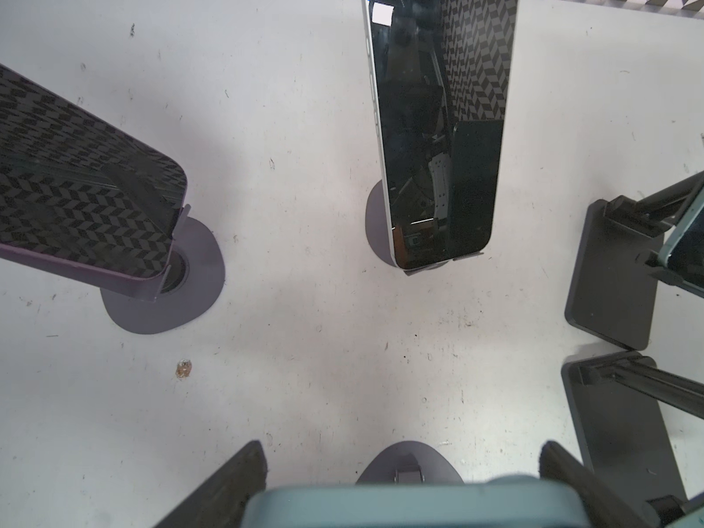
> The surface at [627, 379] closer than 0.099 m to the lens?
no
> The surface at [524, 196] is how far from the camera in metres?
0.261 m
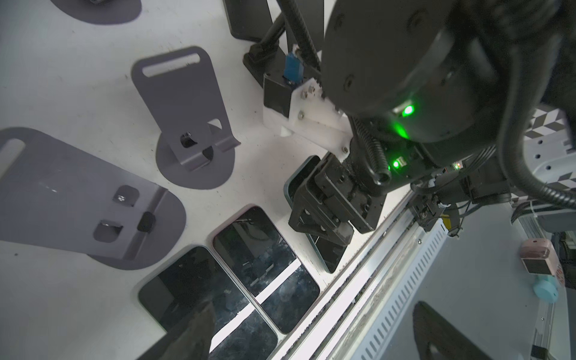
> The surface at [269, 21] closer than 0.2 m to the lens?
no
> The surface at [176, 310] is how far from the camera in metres?
0.209 m
